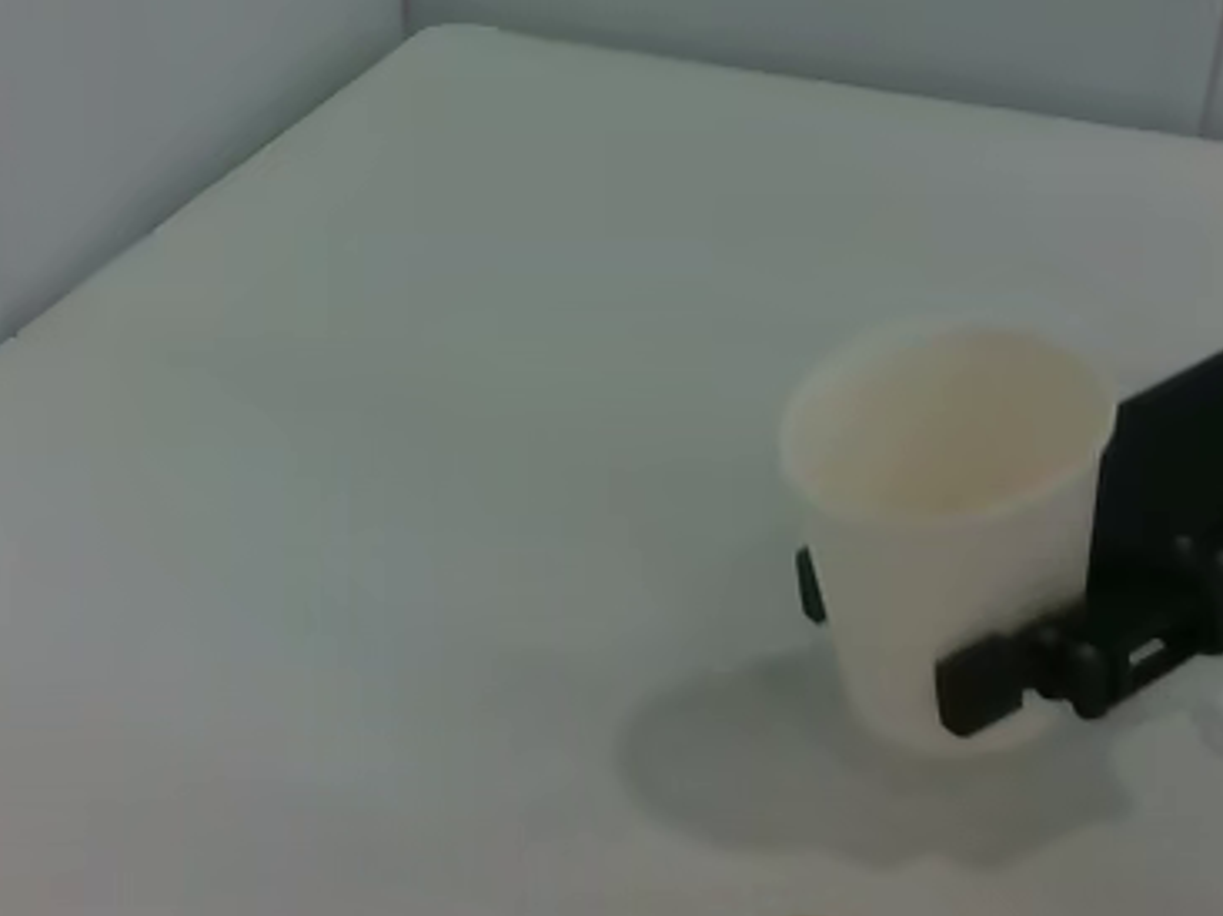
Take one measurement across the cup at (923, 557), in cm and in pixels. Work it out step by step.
True span ≈ 10.5 cm
Edges: (893, 740), (963, 322)
Span in the image = √((963 - 893)² + (740 - 322)²) = 424 px
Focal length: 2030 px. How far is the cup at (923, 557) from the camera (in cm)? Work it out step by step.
Depth = focal length × true span / span in the image = 2030 × 10.5 / 424 = 50.3 cm
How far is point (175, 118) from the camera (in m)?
0.803
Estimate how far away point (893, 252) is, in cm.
80.3
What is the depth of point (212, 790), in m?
0.502
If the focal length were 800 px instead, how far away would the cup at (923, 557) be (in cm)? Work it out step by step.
Depth = focal length × true span / span in the image = 800 × 10.5 / 424 = 19.8 cm
